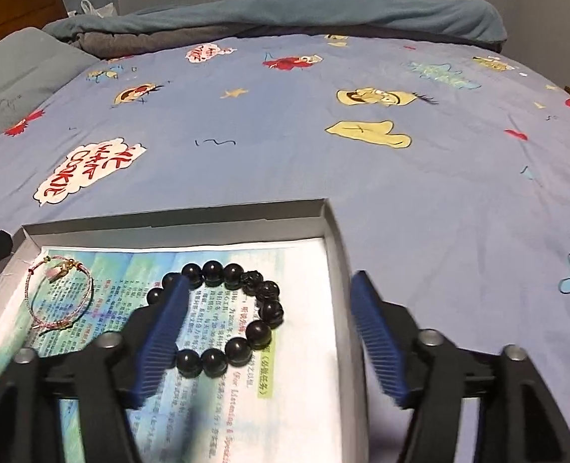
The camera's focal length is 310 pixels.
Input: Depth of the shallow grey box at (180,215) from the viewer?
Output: Roughly 21.3 centimetres from the viewpoint.
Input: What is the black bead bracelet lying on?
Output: It is lying on a printed sheet of paper inside the grey-edged tray.
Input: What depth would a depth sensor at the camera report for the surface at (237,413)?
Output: I'd say 13.8 centimetres.
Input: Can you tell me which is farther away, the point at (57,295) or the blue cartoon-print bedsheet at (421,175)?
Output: That's the blue cartoon-print bedsheet.
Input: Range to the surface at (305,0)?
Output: About 83.6 centimetres.
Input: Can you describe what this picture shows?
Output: A black two-fingered gripper is over a grey-edged tray holding a black bead bracelet, a thin pinkish bracelet and a printed sheet, with a blue cartoon-print bedsheet behind it.
